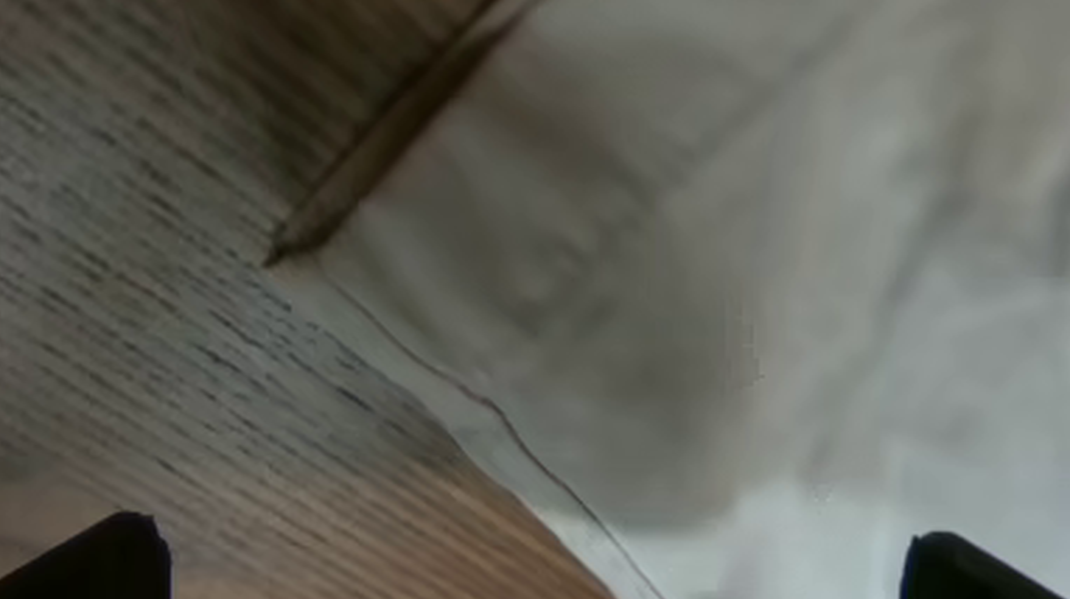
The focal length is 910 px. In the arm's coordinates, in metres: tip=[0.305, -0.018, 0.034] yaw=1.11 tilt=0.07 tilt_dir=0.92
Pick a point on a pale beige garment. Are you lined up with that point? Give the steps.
Pale beige garment: at (894, 233)
Spot straight below the gripper: (517, 331)
Gap right in the image ≈ 0.055 m
Gap up in the image ≈ 0.015 m
Image right, in the arm's axes = (cos(yaw), sin(yaw)) = (cos(1.11), sin(1.11)) = (0.445, 0.896)
Image up, in the arm's axes = (-sin(yaw), cos(yaw)) = (-0.896, 0.445)
Move = gap right × image right + gap up × image up = 0.055 × (0.445, 0.896) + 0.015 × (-0.896, 0.445) = (0.011, 0.056) m
New position = tip + move = (0.305, -0.018) + (0.011, 0.056) = (0.316, 0.038) m
Distance to move = √(0.011² + 0.056²) = 0.057 m
Lined up (within 0.02 m)? 0.057 ≥ 0.02, so no
